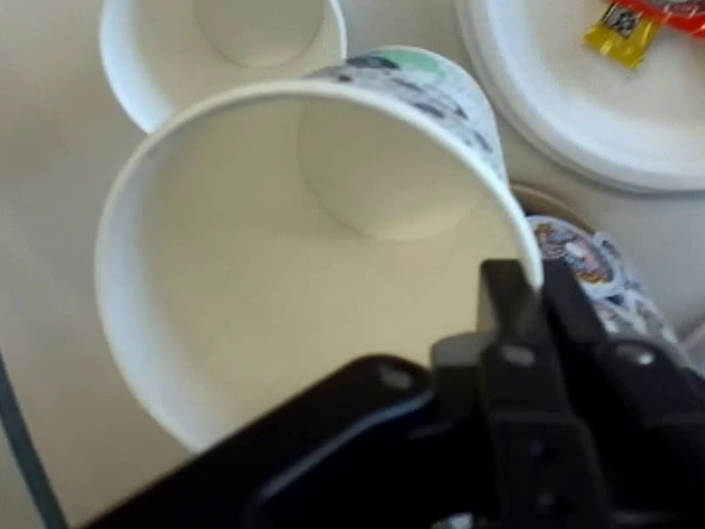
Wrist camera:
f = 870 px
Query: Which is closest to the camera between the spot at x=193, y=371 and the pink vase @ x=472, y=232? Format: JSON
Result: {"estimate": null}
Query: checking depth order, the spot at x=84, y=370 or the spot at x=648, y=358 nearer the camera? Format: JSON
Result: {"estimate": "spot at x=648, y=358"}
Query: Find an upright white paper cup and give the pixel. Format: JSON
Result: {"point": [206, 16]}
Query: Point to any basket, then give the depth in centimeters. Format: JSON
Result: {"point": null, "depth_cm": null}
